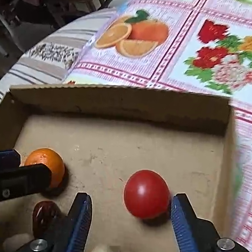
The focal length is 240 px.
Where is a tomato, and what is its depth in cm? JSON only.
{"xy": [146, 194], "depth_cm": 14.6}
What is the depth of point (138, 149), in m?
0.189
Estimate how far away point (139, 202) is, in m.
0.146
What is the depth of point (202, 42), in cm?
22.7
